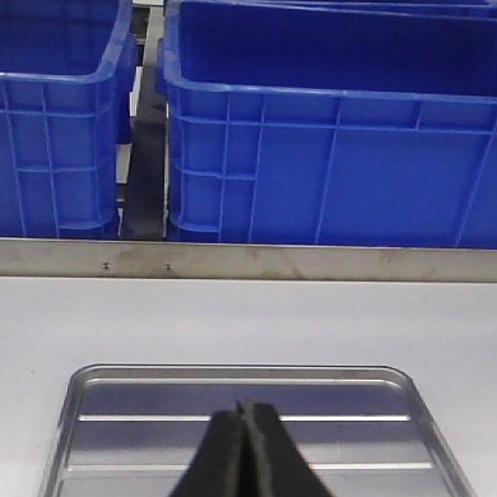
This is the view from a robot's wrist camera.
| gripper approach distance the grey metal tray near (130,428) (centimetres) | 24 |
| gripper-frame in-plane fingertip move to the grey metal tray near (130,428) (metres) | 0.07 to the left; 0.15 down |
